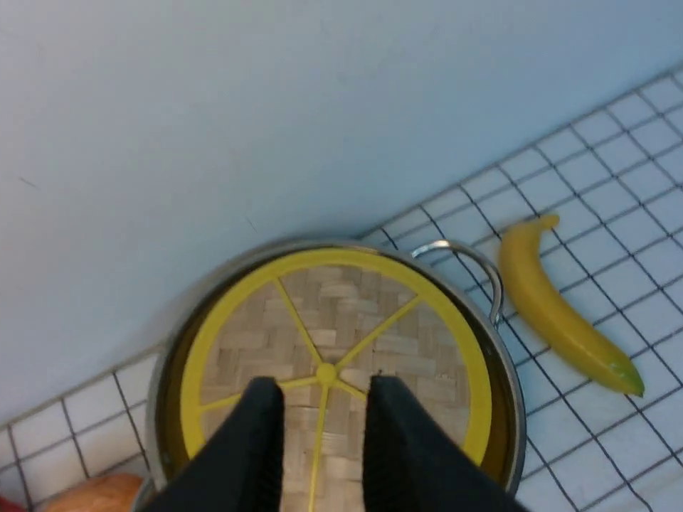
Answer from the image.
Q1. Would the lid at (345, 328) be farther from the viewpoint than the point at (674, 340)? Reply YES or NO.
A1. NO.

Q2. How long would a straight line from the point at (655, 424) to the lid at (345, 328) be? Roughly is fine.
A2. 263 mm.

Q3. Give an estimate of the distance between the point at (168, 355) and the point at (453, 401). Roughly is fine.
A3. 201 mm.

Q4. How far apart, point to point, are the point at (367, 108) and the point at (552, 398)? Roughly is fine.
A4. 272 mm.

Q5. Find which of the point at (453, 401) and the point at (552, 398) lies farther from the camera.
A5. The point at (552, 398).

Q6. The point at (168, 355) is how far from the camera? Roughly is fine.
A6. 455 mm.

